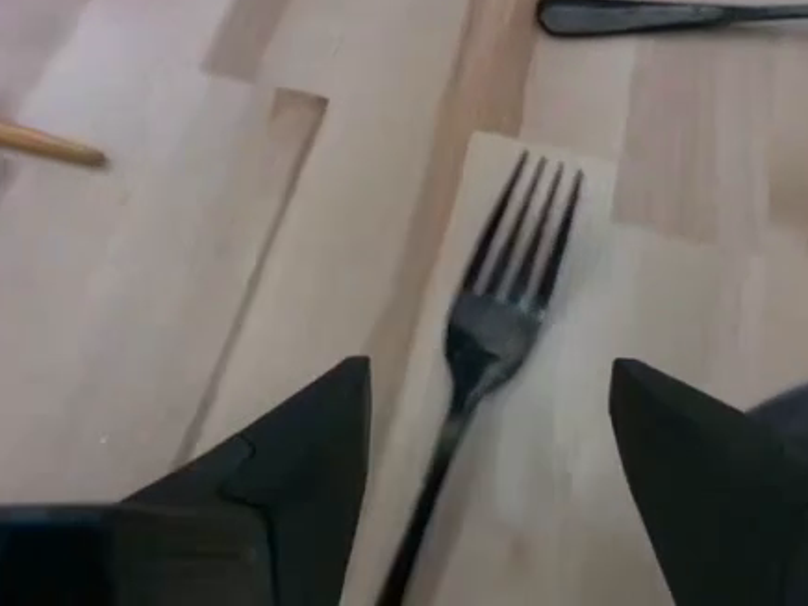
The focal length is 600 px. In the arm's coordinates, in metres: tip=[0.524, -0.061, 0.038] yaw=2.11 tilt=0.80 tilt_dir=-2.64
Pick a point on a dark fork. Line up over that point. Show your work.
Dark fork: pixel (493, 317)
Going straight down, the gripper lands at: (476, 427)
Error right in the picture: about 0.006 m
Error up in the picture: about 0.027 m
Picture right, in the arm's axes = (cos(yaw), sin(yaw)) = (cos(2.11), sin(2.11)) = (-0.513, 0.858)
Picture up, in the arm's axes = (-sin(yaw), cos(yaw)) = (-0.858, -0.513)
Move = error right * picture right + error up * picture up = 0.006 * (-0.513, 0.858) + 0.027 * (-0.858, -0.513) = (-0.026, -0.009) m
New position = tip + move = (0.524, -0.061) + (-0.026, -0.009) = (0.498, -0.070) m
Length of the move = sqrt((-0.026)^2 + (-0.009)^2) = 0.028 m
Lined up before the move (within 0.02 m)? 0.028 >= 0.02, so no
